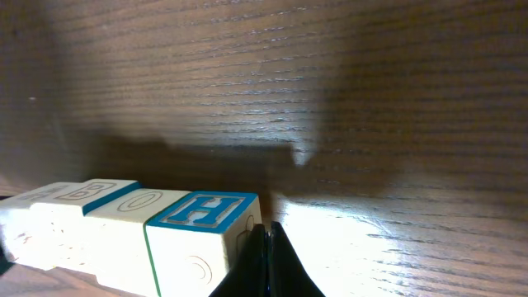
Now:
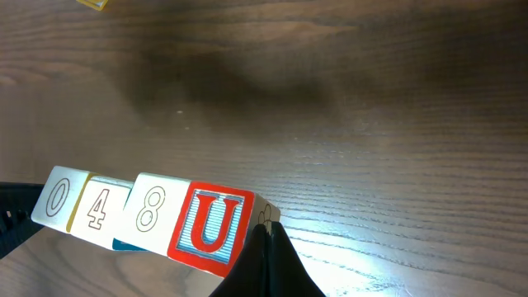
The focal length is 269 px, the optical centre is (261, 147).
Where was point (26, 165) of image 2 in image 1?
out of view
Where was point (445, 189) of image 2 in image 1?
[475, 255]
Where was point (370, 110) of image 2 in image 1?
[342, 102]
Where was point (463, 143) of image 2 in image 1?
[525, 175]
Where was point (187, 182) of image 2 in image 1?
moved
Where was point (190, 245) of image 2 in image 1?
moved
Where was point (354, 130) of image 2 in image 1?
[313, 141]
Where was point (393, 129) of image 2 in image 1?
[385, 141]
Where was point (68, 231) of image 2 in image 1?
moved
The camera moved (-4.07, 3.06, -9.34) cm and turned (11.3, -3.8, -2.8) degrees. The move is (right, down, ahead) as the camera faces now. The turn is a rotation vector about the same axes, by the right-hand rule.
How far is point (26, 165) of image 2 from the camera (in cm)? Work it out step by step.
In image 1: out of view, so can't triangulate
Depth ≈ 36.6 cm
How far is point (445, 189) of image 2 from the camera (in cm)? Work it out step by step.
In image 1: (475, 255)
Lens distortion: small
With the camera's turn undone = (475, 255) rotated by (-11.3, 3.8, 2.8) degrees = (526, 346)
Disparity in y = 346 - 189 = 157 px
Pixels from centre = 346 - 147 = 199 px
Depth = (focal length · move down - pixels from centre · move ahead) / disparity = (269 · 3.06 - 199 · (-9.34)) / 157 = (823.14 - (-1858.66)) / 157 = 2681.8 / 157 = 17.1 cm
